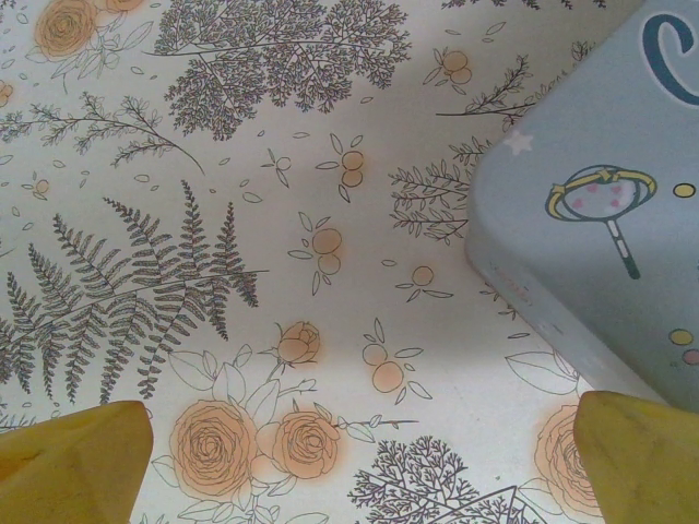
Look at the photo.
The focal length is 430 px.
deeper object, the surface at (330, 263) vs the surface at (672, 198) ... The surface at (330, 263).
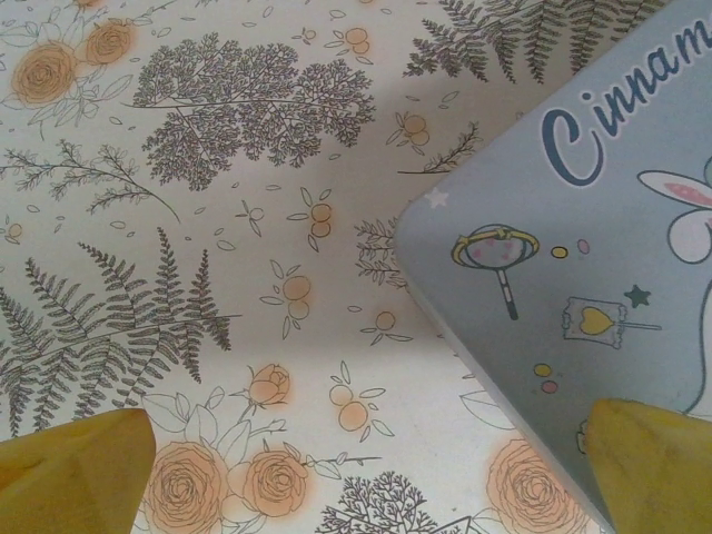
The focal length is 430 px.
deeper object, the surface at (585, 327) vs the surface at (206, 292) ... The surface at (206, 292).
